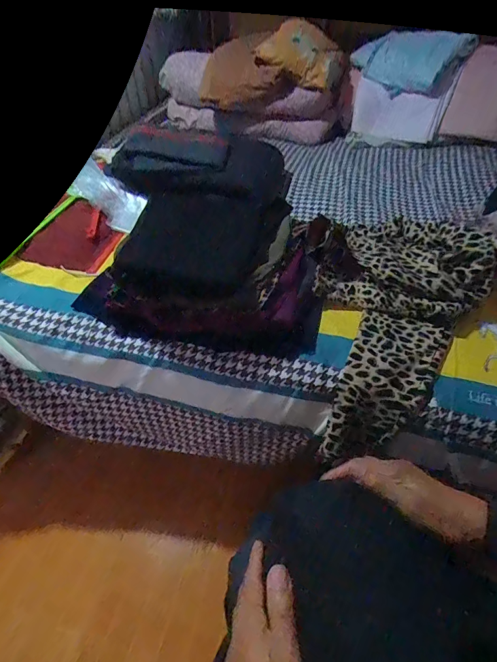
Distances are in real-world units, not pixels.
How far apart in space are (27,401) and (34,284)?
0.862ft

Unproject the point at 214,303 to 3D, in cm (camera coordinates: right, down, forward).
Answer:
(-6.4, -5.2, 69.5)

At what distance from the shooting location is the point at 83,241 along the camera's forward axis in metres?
0.848

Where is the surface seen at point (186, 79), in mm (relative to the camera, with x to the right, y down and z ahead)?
(-205, -828, 1228)

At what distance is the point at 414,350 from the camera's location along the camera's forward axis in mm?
686

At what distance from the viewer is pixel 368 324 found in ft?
2.317

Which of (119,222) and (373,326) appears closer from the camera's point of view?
(373,326)

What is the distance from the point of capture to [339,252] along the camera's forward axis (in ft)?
2.571

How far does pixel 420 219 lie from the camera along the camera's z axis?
1037mm

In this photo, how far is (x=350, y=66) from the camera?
1138mm

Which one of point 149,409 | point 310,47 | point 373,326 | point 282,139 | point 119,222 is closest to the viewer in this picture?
point 373,326

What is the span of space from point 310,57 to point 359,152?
35.0 centimetres

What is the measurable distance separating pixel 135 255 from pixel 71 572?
0.785 meters

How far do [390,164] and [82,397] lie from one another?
119.3cm

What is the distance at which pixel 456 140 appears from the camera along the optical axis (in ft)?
4.031

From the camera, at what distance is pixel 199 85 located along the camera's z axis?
1.206m

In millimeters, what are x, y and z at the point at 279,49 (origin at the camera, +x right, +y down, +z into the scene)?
(86, -782, 1036)

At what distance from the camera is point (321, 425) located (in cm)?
69.4

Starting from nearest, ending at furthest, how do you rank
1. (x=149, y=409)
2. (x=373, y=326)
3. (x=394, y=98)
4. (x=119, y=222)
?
(x=373, y=326) < (x=149, y=409) < (x=119, y=222) < (x=394, y=98)

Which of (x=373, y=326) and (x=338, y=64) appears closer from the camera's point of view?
(x=373, y=326)

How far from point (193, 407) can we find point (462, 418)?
48.7 cm

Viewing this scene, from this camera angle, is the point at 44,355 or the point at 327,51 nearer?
the point at 44,355

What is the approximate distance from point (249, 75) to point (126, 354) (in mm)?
968
